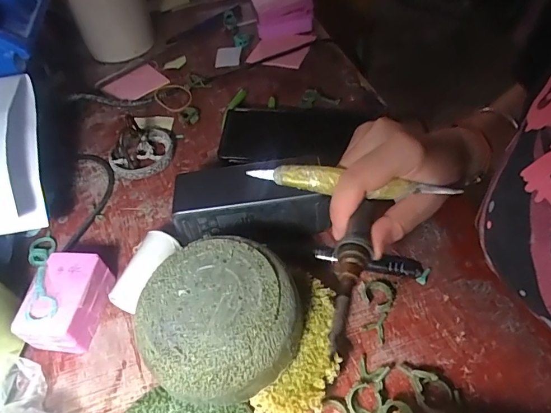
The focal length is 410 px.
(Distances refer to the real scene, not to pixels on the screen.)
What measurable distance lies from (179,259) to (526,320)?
0.840ft

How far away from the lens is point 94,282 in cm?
32.5

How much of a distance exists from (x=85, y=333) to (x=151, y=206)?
0.138 m

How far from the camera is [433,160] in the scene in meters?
0.288

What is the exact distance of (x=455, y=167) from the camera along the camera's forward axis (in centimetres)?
30.2

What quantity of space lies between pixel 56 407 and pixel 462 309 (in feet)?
1.012

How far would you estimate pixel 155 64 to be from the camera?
1.906 ft

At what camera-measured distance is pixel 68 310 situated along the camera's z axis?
301 mm

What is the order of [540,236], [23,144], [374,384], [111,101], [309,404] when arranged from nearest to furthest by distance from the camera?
[540,236] < [309,404] < [374,384] < [23,144] < [111,101]

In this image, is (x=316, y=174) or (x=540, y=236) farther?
(x=316, y=174)

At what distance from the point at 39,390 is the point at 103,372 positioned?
0.142ft

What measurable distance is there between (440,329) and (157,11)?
0.643 metres

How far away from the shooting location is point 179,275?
0.885 ft

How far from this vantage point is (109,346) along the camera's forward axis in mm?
321

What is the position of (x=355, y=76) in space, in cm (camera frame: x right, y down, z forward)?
(10.0, -16.4, 51.4)

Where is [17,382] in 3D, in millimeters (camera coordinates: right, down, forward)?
(-190, 130, 301)

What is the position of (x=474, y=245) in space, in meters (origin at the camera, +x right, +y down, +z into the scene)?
(0.167, 0.033, 0.343)

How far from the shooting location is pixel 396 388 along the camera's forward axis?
28.1 centimetres

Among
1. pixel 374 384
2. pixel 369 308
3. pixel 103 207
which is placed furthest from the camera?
pixel 103 207

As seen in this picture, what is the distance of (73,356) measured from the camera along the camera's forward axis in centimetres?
31.8

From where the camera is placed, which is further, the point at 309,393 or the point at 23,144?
the point at 23,144

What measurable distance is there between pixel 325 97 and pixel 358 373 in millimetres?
311

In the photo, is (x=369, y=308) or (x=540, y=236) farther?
(x=369, y=308)
